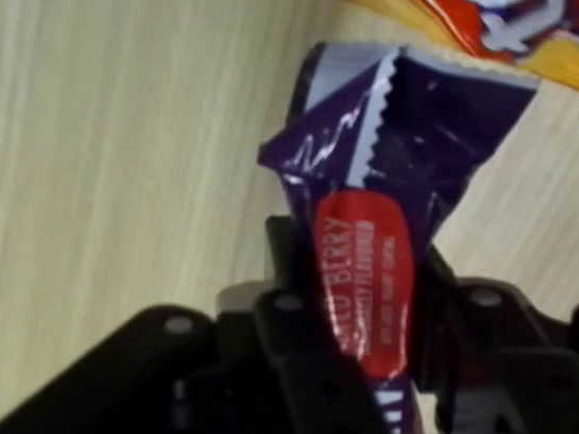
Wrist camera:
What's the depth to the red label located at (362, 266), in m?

0.139 m

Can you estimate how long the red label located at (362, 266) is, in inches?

1.4 in

